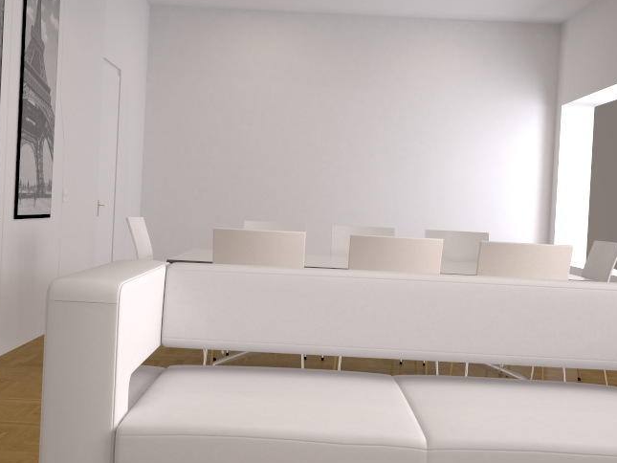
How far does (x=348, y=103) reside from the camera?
10703 millimetres

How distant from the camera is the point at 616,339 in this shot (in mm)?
2663

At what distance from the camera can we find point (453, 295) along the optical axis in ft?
8.79

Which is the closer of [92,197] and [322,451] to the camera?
[322,451]

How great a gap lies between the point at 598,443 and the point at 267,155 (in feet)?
29.1

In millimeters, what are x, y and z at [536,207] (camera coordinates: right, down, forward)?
(2872, -309, 10760)

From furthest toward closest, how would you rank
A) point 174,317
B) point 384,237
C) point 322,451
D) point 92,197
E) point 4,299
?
point 92,197 → point 4,299 → point 384,237 → point 174,317 → point 322,451

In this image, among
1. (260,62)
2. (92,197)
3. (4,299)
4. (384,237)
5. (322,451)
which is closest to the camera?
(322,451)

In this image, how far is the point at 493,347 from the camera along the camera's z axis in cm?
265

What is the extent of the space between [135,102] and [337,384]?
317 inches

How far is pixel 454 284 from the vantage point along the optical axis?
269 cm

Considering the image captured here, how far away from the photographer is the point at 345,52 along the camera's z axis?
10683mm

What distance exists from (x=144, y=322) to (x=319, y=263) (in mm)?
2721

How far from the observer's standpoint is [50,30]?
6042 mm

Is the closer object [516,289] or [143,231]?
[516,289]

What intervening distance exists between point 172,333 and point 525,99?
8.89 m

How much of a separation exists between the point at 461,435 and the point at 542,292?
2.55 ft

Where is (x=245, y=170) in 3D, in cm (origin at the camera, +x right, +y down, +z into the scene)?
(-80, -77, 1072)

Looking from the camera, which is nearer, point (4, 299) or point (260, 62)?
point (4, 299)

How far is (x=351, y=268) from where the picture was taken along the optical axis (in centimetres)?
438

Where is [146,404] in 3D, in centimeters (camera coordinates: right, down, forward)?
(-43, 46, 223)

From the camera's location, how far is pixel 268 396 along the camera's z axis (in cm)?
236

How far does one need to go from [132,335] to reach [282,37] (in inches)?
351
